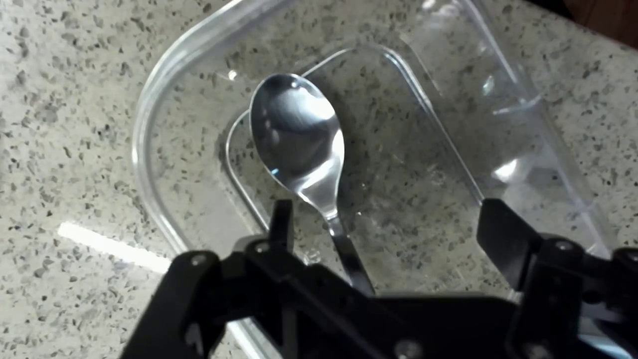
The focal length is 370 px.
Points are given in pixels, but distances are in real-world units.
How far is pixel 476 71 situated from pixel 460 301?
12.1 cm

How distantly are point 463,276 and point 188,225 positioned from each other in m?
0.139

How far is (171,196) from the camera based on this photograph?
0.579ft

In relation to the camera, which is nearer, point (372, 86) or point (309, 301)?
point (309, 301)

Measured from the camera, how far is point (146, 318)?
86 mm

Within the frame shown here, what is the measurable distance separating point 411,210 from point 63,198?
16.8 cm

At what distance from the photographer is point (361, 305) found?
0.277 feet

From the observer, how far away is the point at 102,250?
178 mm

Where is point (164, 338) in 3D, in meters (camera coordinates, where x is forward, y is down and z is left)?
(0.080, 0.035, 0.034)

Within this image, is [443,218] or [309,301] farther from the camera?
[443,218]

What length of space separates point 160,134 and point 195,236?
0.052m

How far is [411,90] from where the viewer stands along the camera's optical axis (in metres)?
0.174

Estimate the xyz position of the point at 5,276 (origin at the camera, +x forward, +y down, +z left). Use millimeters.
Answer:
(179, 47, 154)

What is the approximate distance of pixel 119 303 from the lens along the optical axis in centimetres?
18.2

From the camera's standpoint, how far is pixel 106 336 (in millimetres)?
183

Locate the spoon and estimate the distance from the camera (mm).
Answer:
[314, 169], 170 mm

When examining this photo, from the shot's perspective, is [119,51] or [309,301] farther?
[119,51]

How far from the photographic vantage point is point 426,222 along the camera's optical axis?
7.13 inches
